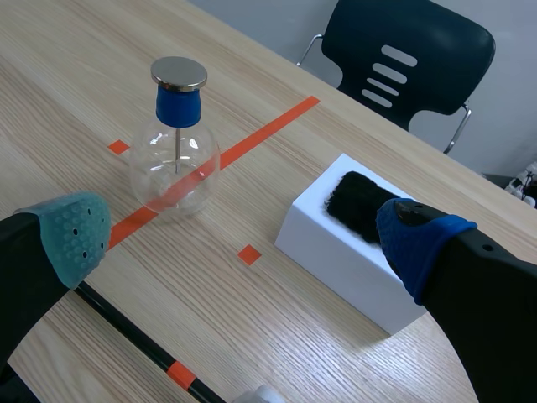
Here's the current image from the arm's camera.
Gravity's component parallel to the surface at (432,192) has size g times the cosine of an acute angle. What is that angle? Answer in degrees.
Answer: 90
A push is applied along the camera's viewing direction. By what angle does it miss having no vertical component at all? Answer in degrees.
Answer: 50
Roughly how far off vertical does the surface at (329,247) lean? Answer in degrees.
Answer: 1
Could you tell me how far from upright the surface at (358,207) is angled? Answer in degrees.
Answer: 82
